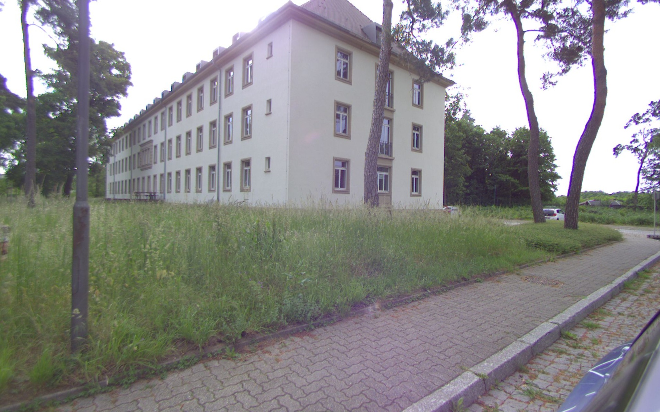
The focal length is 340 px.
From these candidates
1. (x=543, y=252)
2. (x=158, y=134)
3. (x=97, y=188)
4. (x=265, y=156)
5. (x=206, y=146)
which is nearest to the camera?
(x=543, y=252)

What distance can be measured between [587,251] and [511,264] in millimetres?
5518

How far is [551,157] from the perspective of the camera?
64768mm

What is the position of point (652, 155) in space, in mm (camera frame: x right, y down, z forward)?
(55599, -7707, 58089)

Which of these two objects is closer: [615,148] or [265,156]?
[265,156]

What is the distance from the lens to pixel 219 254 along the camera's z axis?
17.3 feet

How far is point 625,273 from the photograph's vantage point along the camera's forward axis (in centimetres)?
757

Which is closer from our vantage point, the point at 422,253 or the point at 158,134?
the point at 422,253

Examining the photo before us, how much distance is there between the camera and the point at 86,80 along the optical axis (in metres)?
2.67

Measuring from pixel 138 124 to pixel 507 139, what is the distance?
205ft

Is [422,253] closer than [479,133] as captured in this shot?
Yes

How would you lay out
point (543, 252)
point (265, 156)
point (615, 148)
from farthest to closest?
point (615, 148), point (265, 156), point (543, 252)

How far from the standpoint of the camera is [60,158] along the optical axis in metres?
39.4

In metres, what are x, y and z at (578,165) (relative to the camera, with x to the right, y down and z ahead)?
(10.83, -1.52, 14.62)

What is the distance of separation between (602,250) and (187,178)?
104 ft

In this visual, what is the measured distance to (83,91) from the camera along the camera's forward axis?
264 cm

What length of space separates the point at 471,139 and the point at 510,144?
799 cm

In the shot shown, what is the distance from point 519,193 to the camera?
6941cm

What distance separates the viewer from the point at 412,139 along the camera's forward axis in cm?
2710

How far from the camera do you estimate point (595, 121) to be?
14134mm

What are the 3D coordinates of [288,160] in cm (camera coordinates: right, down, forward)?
(-215, -232, 1959)

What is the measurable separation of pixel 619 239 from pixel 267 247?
56.5ft

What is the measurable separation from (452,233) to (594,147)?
11.6 meters
